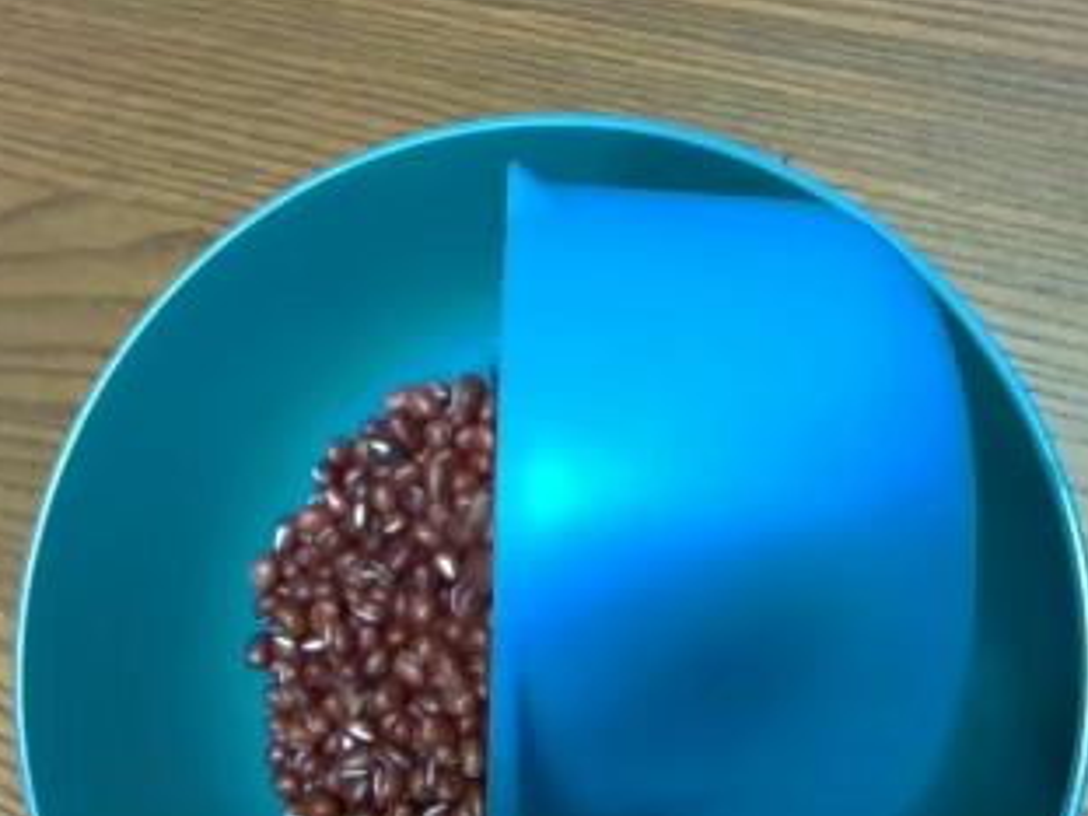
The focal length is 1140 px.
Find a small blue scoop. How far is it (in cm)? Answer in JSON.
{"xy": [732, 432], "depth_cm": 10.1}
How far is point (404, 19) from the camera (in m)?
0.314
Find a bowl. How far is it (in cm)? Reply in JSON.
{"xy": [330, 306], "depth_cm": 21.1}
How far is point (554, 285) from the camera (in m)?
0.107
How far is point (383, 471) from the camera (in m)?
0.233
